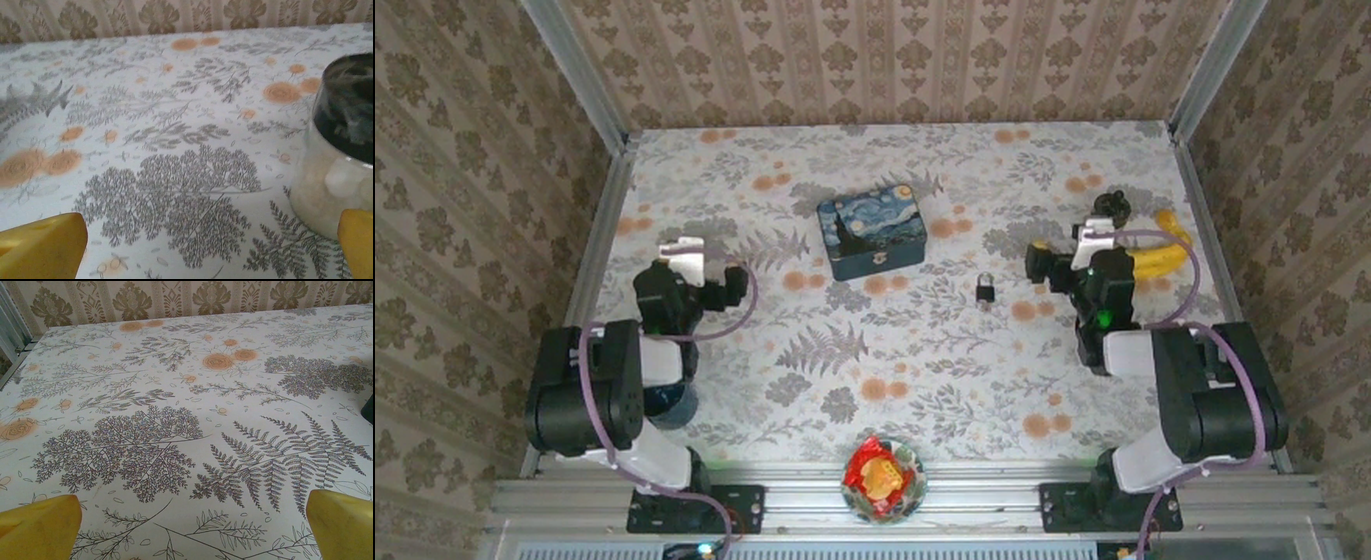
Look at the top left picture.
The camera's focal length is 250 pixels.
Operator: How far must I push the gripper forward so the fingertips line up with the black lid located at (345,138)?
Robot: 3.3 centimeters or so.
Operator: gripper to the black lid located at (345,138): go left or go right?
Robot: Right, I think.
